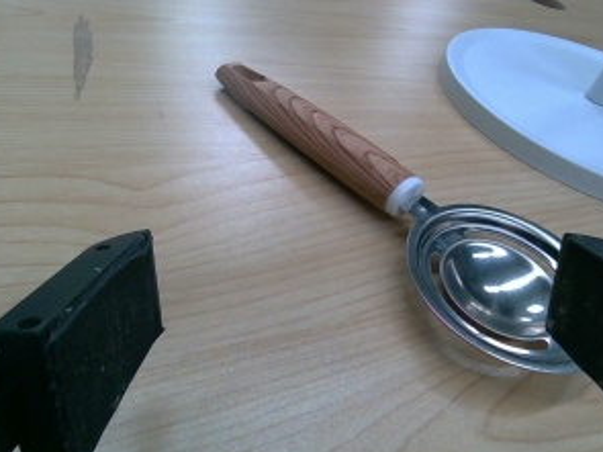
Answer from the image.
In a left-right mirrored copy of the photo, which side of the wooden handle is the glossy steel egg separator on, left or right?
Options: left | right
left

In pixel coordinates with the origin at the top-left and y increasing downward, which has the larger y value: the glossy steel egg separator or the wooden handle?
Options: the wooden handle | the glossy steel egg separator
the glossy steel egg separator

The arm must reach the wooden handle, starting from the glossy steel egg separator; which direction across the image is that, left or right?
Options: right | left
left

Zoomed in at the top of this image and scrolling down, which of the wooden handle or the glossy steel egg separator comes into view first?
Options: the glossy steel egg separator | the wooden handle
the wooden handle

